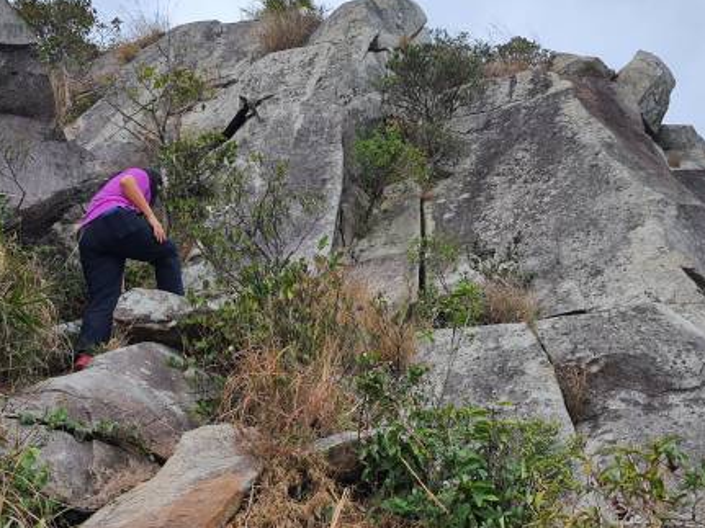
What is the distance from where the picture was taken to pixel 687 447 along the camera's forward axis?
6.12m

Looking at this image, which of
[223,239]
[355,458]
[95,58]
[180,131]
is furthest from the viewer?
[95,58]

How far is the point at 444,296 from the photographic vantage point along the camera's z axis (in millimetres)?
7764

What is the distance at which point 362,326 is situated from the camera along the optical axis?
260 inches

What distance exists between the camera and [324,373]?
18.7 feet

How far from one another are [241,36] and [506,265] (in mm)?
6164

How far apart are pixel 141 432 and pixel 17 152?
3672 mm

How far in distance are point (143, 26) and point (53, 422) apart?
34.1 ft

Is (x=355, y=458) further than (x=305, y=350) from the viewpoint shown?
No

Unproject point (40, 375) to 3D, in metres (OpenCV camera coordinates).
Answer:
(-1.92, 0.68, 6.32)

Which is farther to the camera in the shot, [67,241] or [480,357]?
[67,241]

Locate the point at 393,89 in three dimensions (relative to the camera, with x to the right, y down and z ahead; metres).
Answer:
(0.43, -1.83, 10.86)

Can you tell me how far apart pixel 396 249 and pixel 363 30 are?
376cm

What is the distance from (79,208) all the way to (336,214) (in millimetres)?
2178

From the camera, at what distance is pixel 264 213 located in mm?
8054

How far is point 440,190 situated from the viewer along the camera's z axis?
32.4ft

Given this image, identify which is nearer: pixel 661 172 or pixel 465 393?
pixel 465 393

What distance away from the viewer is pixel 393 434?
505 centimetres

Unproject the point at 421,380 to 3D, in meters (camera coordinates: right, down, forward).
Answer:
(0.41, 0.70, 6.21)

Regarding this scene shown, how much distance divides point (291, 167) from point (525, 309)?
9.90 ft

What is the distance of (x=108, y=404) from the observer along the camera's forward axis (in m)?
5.60

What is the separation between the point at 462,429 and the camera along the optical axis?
521 cm

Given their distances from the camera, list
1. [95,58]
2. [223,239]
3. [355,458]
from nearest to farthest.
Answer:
1. [355,458]
2. [223,239]
3. [95,58]
